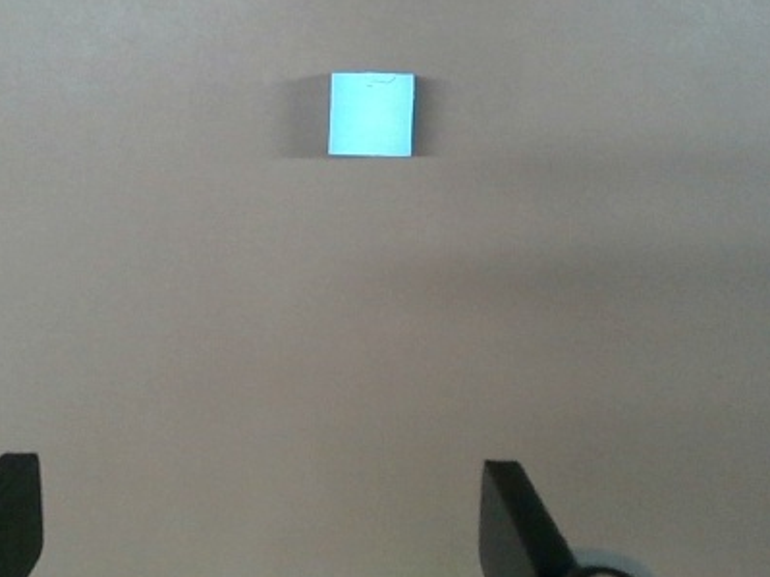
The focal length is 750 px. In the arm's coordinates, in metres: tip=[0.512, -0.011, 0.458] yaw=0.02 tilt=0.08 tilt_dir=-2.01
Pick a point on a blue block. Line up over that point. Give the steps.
Blue block: at (375, 112)
Going straight down, the gripper lands at: (317, 206)
Gap right in the picture: about 0.045 m
Gap up in the picture: about 0.077 m
Picture right, in the arm's axes = (cos(yaw), sin(yaw)) = (cos(0.02), sin(0.02)) = (1.000, 0.020)
Picture up, in the arm's axes = (-sin(yaw), cos(yaw)) = (-0.020, 1.000)
Move = gap right * picture right + gap up * picture up = 0.045 * (1.000, 0.020) + 0.077 * (-0.020, 1.000) = (0.043, 0.078) m
Goal = tip + move = (0.512, -0.011) + (0.043, 0.078) = (0.555, 0.067) m
Length of the move = sqrt(0.043^2 + 0.078^2) = 0.089 m
Lined up to begin with (within 0.02 m)? 0.089 >= 0.02, so no
